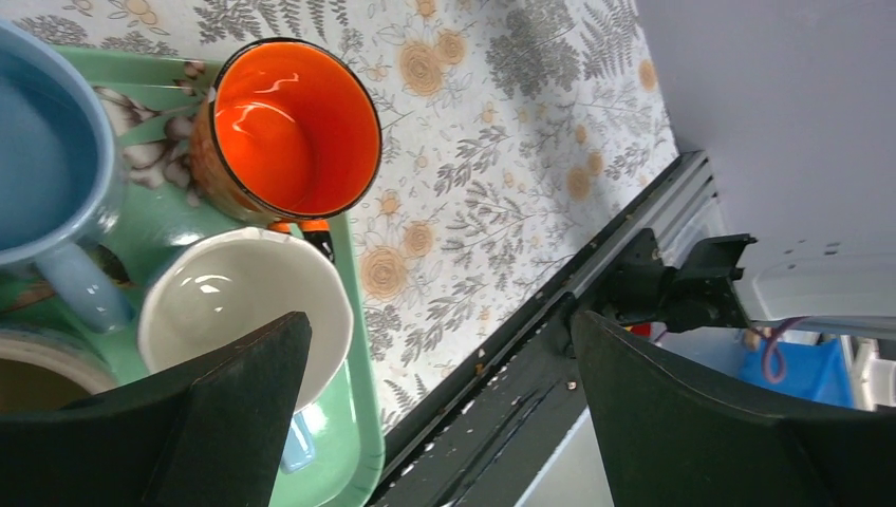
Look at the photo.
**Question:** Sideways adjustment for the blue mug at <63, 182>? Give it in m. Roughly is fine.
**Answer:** 0.19m left

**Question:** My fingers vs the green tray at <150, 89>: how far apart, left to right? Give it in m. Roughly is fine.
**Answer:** 0.17m left

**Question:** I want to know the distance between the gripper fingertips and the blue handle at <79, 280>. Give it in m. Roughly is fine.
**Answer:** About 0.15m

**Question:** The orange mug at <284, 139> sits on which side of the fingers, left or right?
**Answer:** Left

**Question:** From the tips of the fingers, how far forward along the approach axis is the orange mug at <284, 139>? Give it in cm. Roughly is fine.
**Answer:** About 17cm

